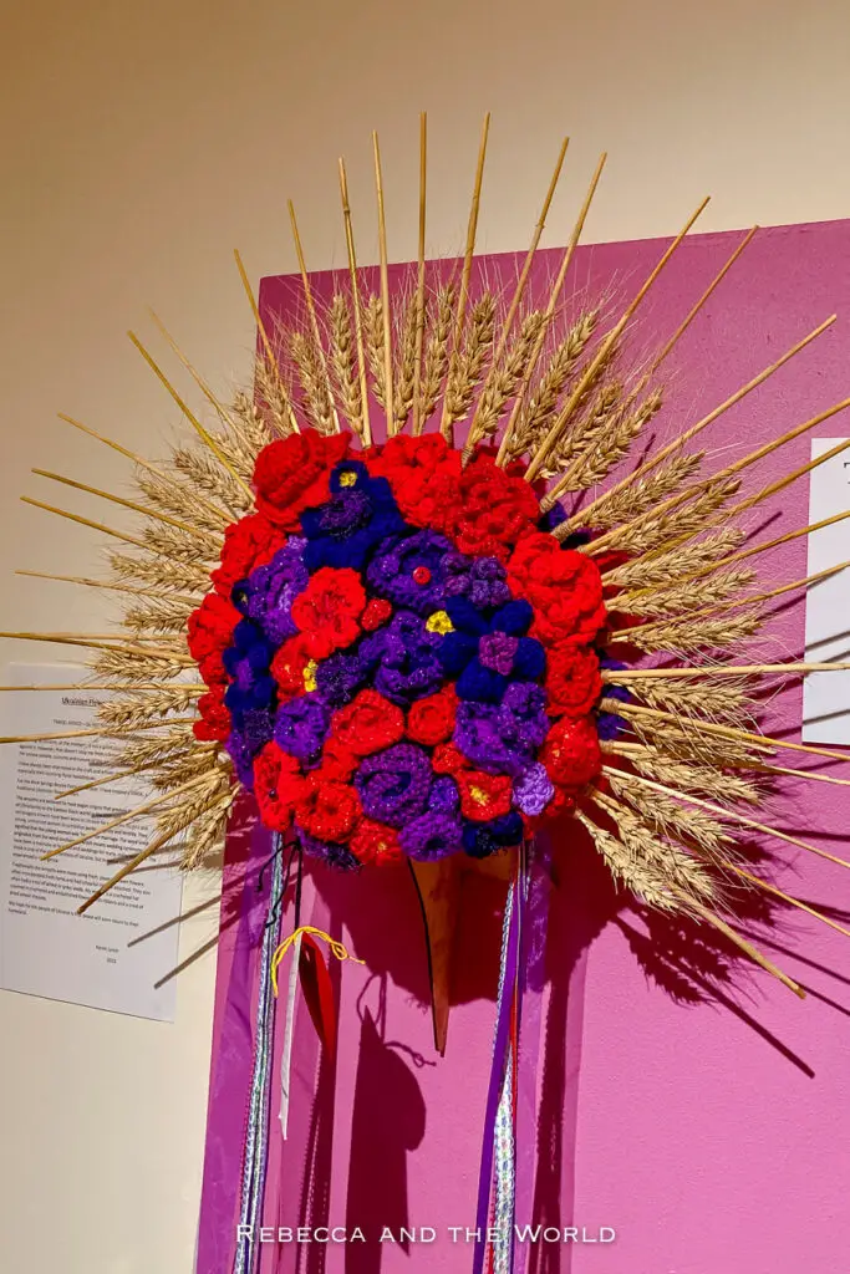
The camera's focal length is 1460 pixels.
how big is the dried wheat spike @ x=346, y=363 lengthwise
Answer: Approximately 10.7 cm
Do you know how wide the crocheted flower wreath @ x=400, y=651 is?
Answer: Approximately 29.7 cm
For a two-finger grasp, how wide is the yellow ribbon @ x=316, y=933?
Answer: Approximately 5.3 cm
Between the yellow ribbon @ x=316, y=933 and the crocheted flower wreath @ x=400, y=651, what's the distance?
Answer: Approximately 24.7 cm
